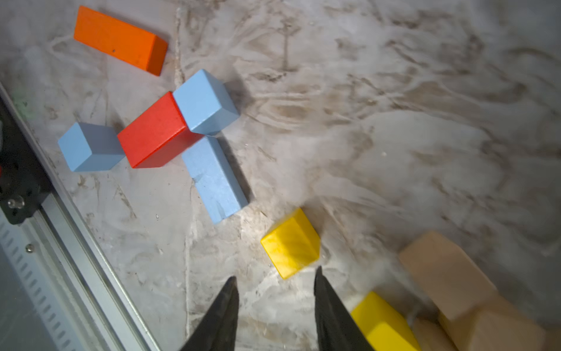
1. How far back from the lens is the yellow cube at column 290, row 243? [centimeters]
12.9
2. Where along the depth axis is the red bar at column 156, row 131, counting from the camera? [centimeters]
14.7
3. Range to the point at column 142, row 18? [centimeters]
17.7
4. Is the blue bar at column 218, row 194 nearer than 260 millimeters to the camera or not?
yes
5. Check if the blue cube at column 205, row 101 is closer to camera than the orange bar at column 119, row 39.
yes
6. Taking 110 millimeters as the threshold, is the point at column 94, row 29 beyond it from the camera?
yes
